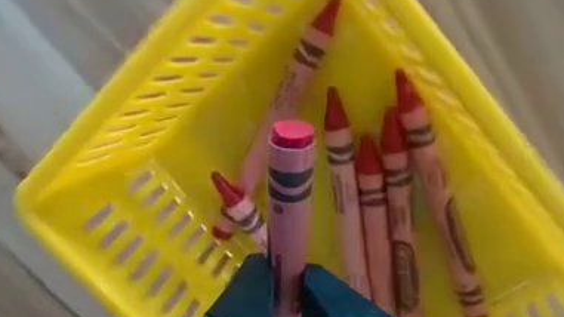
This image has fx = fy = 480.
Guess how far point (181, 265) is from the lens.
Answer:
Depth: 16 centimeters.
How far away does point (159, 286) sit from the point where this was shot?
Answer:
15 centimeters.
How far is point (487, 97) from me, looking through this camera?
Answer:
Estimated at 10 centimeters.
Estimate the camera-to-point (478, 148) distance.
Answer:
It's about 15 centimeters away.
